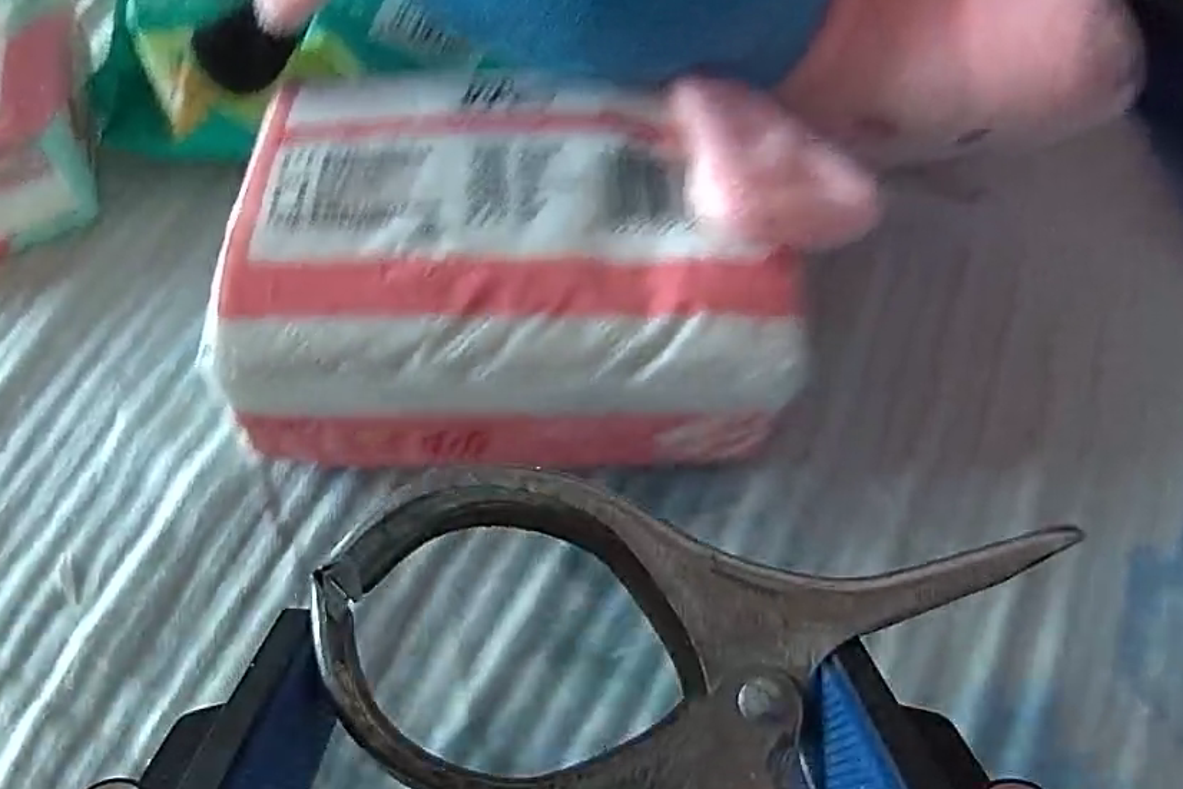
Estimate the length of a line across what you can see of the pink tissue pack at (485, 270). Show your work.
Real size ≈ 12.4 cm
Opposite edges: (218, 270), (798, 270)
Size in the image = 798 - 218 = 580 px
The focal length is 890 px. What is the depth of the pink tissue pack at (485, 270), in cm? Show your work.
Distance = focal length · real size / size in the image = 890 · 12.4 / 580 = 19.0 cm
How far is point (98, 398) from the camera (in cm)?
21.2
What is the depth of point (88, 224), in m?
0.239
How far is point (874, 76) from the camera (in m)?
0.207
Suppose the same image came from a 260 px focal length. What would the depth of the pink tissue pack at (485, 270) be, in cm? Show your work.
Distance = focal length · real size / size in the image = 260 · 12.4 / 580 = 5.6 cm
